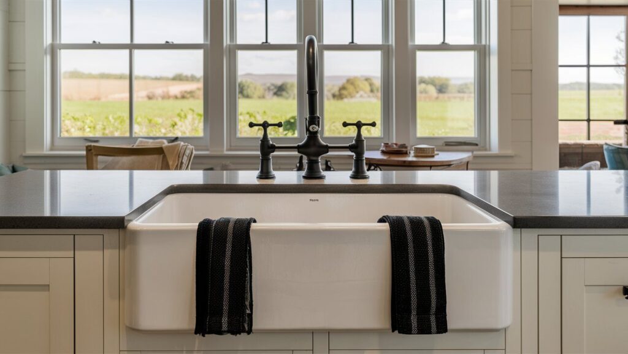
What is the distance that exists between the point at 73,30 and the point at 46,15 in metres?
0.24

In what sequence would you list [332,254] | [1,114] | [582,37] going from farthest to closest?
1. [582,37]
2. [1,114]
3. [332,254]

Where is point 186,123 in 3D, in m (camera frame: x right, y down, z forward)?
(-1.14, -0.47, 4.95)

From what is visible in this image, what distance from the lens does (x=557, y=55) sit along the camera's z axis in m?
4.71

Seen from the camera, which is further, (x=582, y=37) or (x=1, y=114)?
(x=582, y=37)

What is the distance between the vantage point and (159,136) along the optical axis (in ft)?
16.1

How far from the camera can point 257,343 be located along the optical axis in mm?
952

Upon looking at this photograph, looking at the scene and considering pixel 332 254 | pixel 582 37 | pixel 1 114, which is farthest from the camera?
pixel 582 37

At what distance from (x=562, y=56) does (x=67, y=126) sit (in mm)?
4882

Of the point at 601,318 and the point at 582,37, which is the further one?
the point at 582,37

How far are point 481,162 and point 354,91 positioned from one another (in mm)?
1270

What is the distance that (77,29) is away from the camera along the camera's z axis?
4.90m

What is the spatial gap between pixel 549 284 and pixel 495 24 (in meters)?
4.24

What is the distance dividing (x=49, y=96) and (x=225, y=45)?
1615 mm

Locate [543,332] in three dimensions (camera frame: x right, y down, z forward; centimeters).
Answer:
(39, 27, 94)

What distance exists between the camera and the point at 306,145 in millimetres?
1473

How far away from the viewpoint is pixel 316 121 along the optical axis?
147 centimetres

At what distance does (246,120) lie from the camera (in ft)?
16.2

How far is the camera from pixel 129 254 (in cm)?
94

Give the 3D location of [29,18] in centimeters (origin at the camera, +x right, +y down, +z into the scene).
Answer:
(-242, -134, 471)

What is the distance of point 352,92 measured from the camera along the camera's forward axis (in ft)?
16.3

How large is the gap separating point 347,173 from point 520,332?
2.93ft
